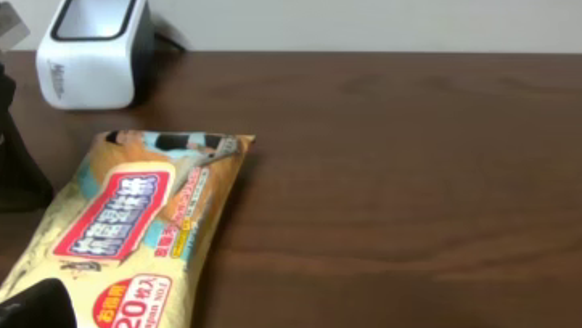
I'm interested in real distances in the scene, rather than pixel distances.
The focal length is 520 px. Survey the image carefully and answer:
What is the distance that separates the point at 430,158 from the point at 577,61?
26.6 centimetres

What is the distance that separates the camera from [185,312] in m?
0.266

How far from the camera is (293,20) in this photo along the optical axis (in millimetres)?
583

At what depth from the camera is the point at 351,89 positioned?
51.8 centimetres

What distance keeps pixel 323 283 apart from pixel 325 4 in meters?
0.356

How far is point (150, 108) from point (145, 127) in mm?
38

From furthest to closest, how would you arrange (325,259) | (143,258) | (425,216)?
1. (425,216)
2. (325,259)
3. (143,258)

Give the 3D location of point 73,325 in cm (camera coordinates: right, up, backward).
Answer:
(-3.9, -2.9, -9.9)

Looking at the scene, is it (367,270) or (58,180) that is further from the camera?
(58,180)

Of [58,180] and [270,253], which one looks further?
[58,180]

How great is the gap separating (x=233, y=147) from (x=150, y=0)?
301mm

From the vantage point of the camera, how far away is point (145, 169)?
35.2cm

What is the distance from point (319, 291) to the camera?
308 millimetres

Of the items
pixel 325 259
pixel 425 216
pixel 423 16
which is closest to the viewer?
pixel 325 259

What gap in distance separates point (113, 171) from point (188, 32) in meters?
0.296

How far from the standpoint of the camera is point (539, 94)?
490 millimetres

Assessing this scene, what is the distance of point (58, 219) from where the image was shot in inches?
12.60

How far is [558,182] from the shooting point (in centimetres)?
37.5

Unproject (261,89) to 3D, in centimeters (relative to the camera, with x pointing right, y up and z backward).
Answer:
(-2.9, 7.6, -52.8)

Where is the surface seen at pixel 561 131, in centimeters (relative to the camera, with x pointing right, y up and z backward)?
(23.5, 2.8, -43.3)

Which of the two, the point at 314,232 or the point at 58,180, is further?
the point at 58,180

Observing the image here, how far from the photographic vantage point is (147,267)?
28.1 centimetres

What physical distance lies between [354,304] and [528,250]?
0.389 feet
